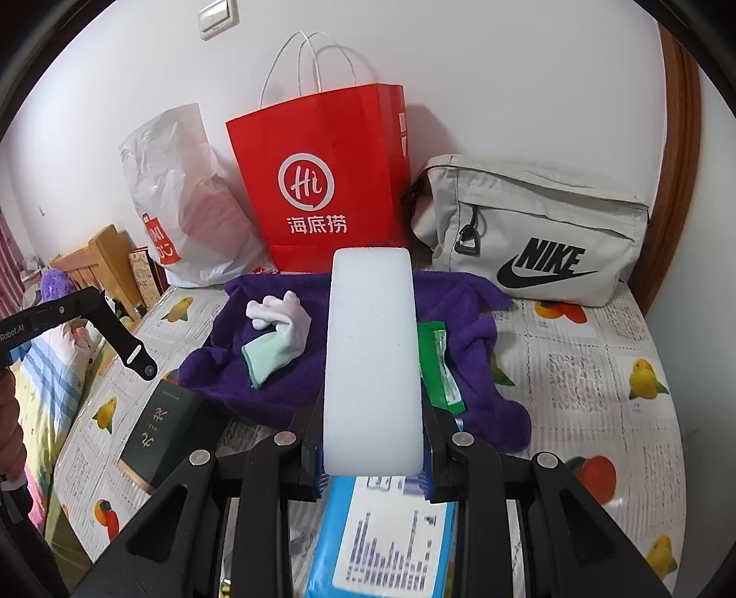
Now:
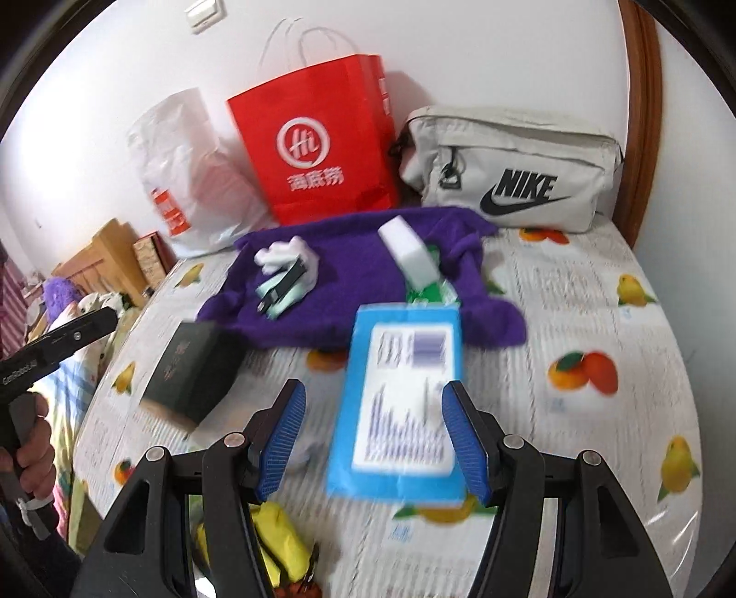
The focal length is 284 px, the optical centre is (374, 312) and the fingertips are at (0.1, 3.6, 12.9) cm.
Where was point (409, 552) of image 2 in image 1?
out of view
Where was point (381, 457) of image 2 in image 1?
[361, 580]
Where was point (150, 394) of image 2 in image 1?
[128, 458]
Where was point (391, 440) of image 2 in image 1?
[372, 567]
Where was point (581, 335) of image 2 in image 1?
[586, 436]
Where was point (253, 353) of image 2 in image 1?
[235, 424]
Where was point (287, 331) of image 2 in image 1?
[272, 405]
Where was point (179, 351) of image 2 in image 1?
[158, 416]
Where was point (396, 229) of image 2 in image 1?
[401, 295]
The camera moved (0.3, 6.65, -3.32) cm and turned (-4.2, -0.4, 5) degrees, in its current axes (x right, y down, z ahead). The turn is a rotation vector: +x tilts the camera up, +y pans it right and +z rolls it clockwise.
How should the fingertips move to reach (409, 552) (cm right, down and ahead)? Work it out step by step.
In image 1: out of view, so can't triangulate
Estimated depth ≈ 15.4 cm
Right of the camera ≈ 2.6 cm
Down from the camera ≈ 17.9 cm
Offset = (right, down, depth) − fingertips = (2.6, 17.9, 15.4) − (0.1, 3.6, 12.9) = (2.5, 14.3, 2.5) cm
Between the fingers? no
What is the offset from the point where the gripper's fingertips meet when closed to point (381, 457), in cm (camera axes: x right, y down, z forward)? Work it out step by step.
In image 1: (361, 580)
Lens distortion: too large to triangulate
Estimated depth ≈ 16.2 cm
Right of the camera ≈ 0.4 cm
Down from the camera ≈ 9.1 cm
Offset = (right, down, depth) − fingertips = (0.4, 9.1, 16.2) − (0.1, 3.6, 12.9) = (0.3, 5.5, 3.3) cm
Between the fingers? no
